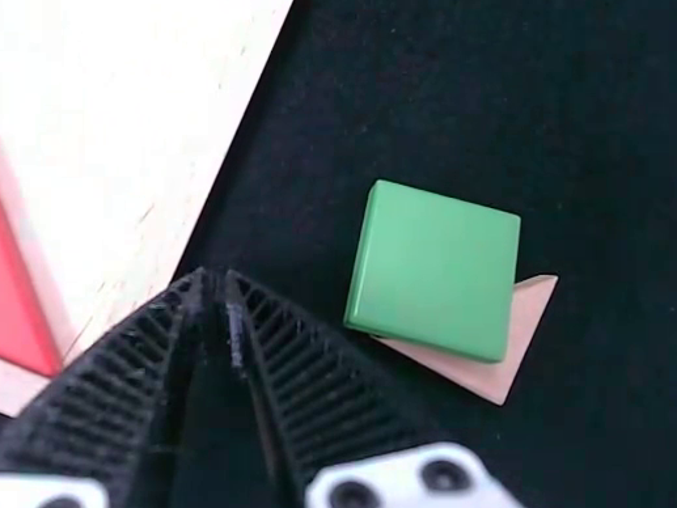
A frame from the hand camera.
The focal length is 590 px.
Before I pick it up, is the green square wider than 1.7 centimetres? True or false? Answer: True
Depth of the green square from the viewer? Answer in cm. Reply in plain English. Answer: It's about 13.3 centimetres away.
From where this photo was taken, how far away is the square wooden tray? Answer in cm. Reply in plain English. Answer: Roughly 13.9 centimetres.
